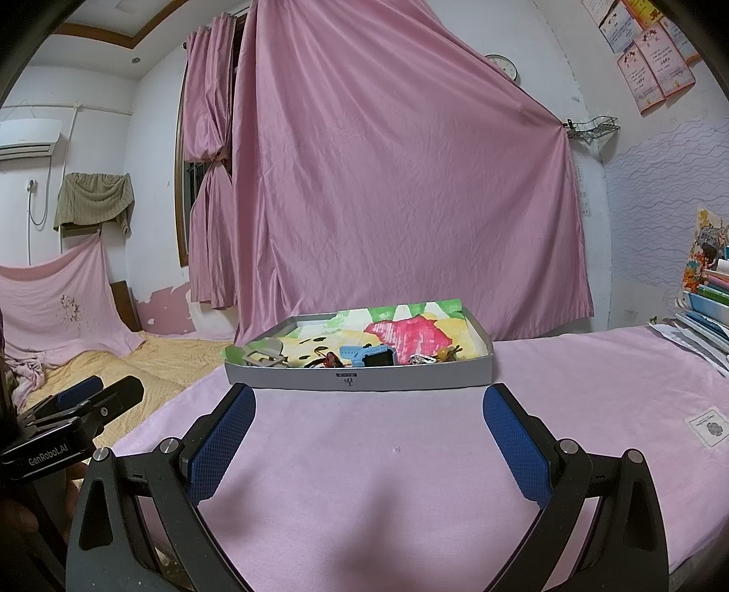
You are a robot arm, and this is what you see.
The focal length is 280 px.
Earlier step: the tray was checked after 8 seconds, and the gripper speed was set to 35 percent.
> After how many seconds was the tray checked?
8 seconds
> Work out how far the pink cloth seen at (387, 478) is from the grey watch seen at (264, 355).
Estimated: 260 mm.
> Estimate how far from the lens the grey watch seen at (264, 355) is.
Approximately 375 mm.
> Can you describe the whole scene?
This is a room with white walls, where a table covered in pink cloth holds a shallow grey tray with a colourful lining and some small objects inside. A large pink cloth hangs behind the table, with a bed and an air conditioner to the left and a stack of books and papers to the right. Two black gripper jaws with blue pads reach in from the bottom, and part of another black gripper is visible at the left edge.
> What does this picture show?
A gripper with blue-padded jaws faces a shallow grey tray of small items on a table covered with a pink cloth, with a large pink curtain behind it.
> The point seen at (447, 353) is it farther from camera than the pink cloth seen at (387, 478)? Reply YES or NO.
YES
